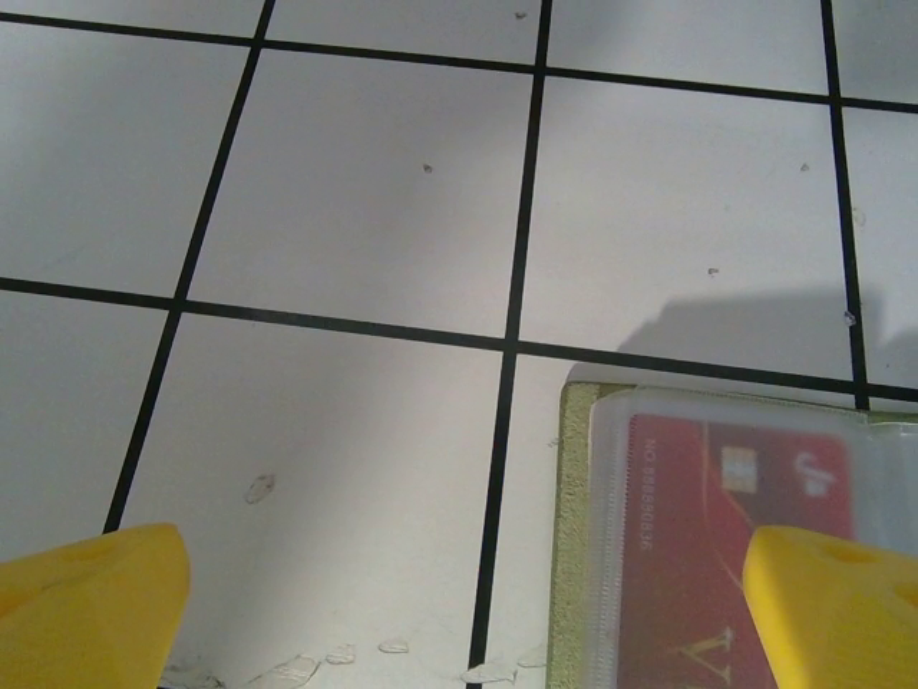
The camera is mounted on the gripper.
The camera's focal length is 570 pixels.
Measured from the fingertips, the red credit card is 77 mm away.
